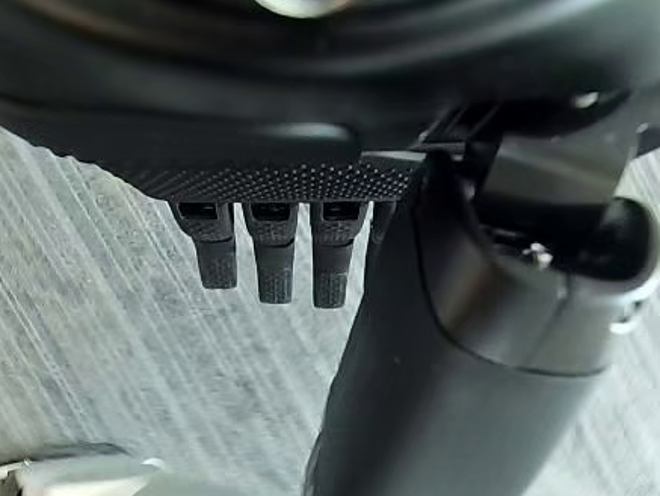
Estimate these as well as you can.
The surface at (280, 484) appears at a camera distance of 59 cm.
The surface at (476, 144) appears at a camera distance of 6 cm.
The surface at (471, 324) appears at a camera distance of 6 cm.
The surface at (508, 301) appears at a camera distance of 6 cm.
The surface at (376, 239) appears at a camera distance of 10 cm.
